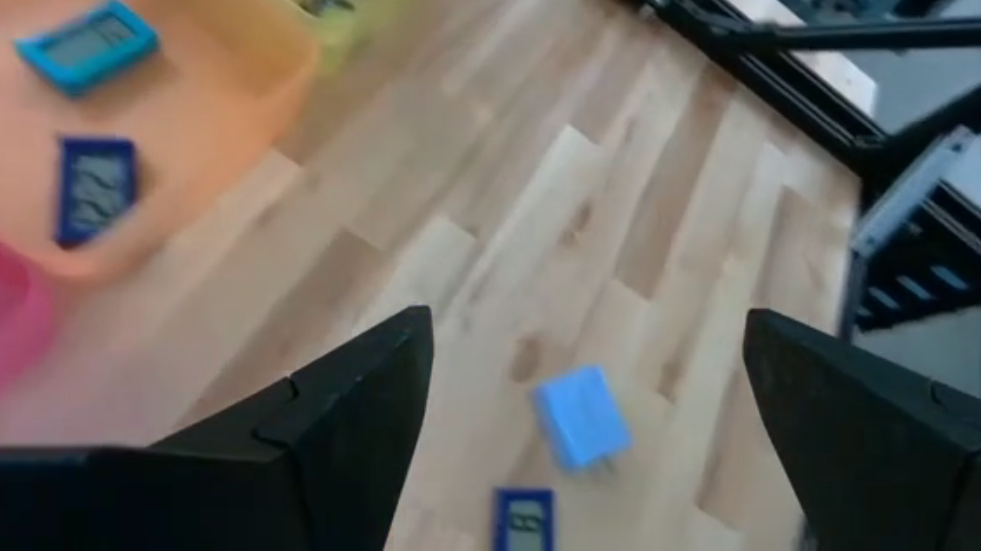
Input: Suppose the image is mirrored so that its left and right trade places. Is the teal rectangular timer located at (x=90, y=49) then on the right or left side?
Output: right
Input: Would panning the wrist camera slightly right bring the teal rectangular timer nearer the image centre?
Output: no
